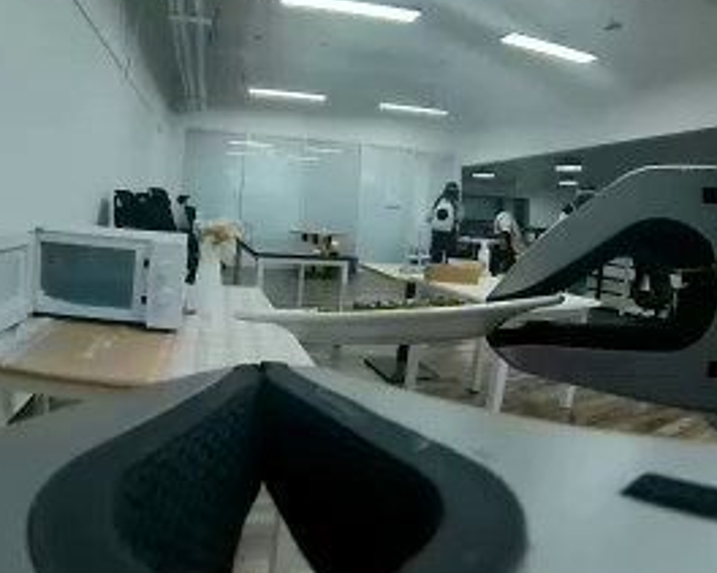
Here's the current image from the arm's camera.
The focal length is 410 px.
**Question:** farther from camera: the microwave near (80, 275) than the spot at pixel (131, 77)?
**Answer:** no

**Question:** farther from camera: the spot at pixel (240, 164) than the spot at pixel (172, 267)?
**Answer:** yes

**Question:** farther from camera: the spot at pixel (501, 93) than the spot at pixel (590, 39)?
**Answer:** yes

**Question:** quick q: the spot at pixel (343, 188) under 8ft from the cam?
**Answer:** no

